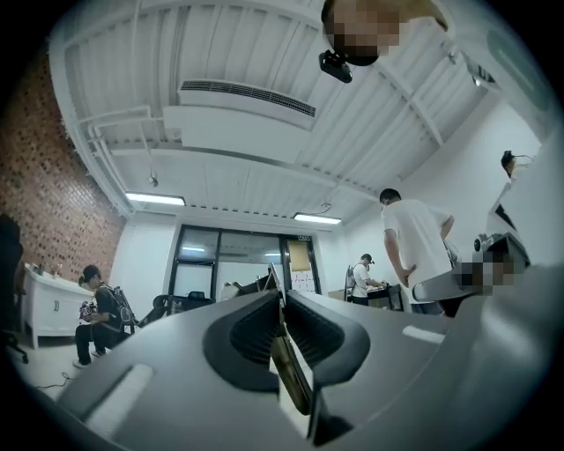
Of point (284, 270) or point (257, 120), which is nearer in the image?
point (257, 120)

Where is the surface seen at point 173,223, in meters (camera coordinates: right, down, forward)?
(-2.406, -0.024, 2.430)

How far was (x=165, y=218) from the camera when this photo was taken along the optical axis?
7.848ft

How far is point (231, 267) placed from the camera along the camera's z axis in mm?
2791

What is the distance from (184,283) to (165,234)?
42.84 inches

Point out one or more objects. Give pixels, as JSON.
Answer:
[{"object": "thin strip", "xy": [290, 359]}]

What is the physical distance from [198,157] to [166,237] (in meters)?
1.887

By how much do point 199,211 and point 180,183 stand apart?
0.807 meters

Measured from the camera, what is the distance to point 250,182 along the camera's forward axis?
2312 millimetres

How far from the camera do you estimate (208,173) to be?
198.4cm

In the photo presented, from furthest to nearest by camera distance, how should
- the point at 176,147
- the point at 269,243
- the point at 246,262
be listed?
the point at 269,243, the point at 246,262, the point at 176,147

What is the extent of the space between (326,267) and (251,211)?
235.2cm

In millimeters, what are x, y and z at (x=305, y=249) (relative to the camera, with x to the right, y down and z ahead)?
(635, 726, 3730)

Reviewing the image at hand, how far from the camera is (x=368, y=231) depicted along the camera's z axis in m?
2.967

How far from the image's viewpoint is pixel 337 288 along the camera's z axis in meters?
3.044

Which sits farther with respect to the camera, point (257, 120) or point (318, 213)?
point (318, 213)

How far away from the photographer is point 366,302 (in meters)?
2.027

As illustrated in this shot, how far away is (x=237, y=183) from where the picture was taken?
228.6 cm
